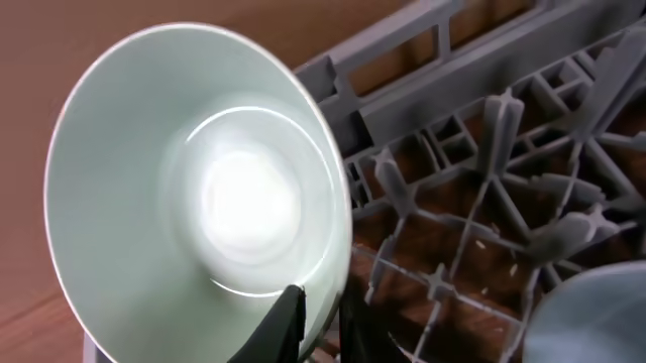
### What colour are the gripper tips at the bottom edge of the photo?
The gripper tips are black.

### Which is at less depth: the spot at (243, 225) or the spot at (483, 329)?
I'd say the spot at (243, 225).

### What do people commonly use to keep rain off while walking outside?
an umbrella

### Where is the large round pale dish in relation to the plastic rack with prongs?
leaning against it

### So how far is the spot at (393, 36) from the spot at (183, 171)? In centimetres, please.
The distance is about 11.6 cm.

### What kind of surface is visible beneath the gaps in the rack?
a brown surface

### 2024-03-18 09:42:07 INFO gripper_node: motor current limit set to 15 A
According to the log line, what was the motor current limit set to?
The motor current limit was set to 15 A.

